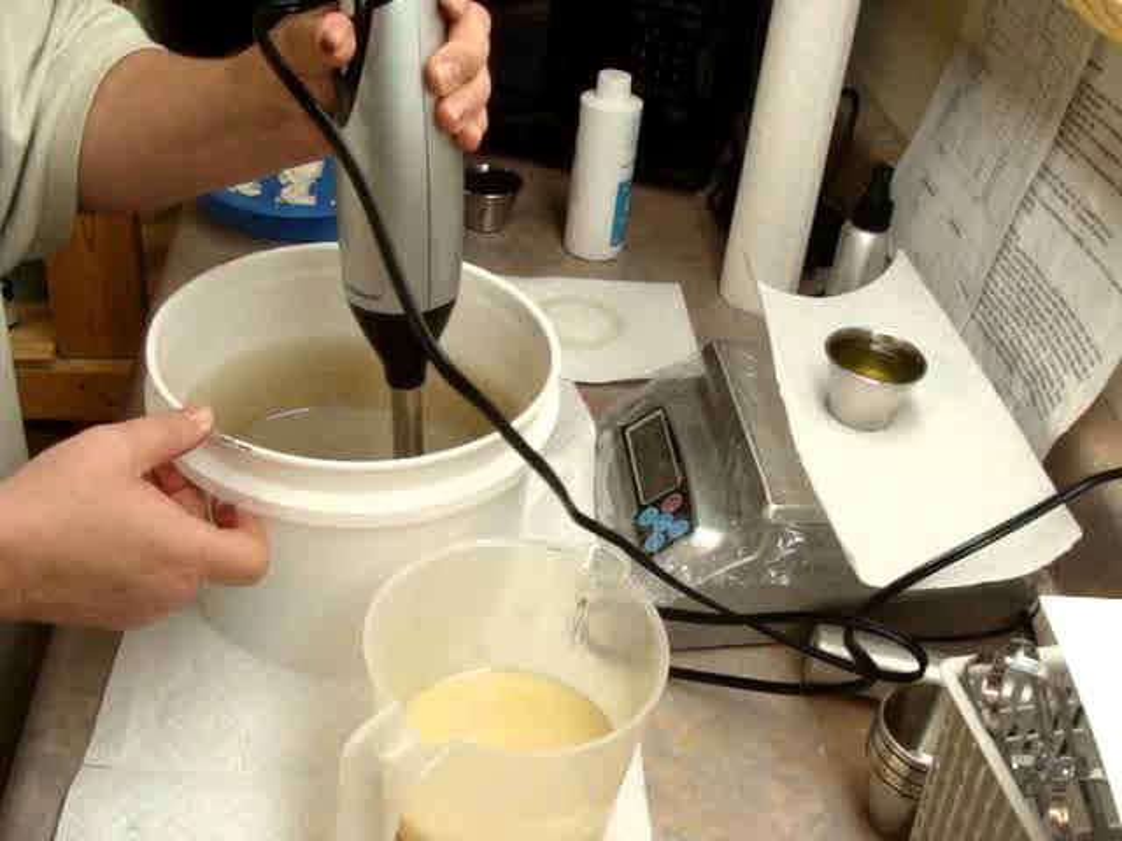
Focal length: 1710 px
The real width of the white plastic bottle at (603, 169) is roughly 1.9 in.
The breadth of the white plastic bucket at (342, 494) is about 9.0 in.
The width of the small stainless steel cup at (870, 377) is 2.3 in.
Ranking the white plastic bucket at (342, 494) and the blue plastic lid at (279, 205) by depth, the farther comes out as the blue plastic lid.
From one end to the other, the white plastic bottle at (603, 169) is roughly 5.8 in.
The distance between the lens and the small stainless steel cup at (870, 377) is 40.0 in.
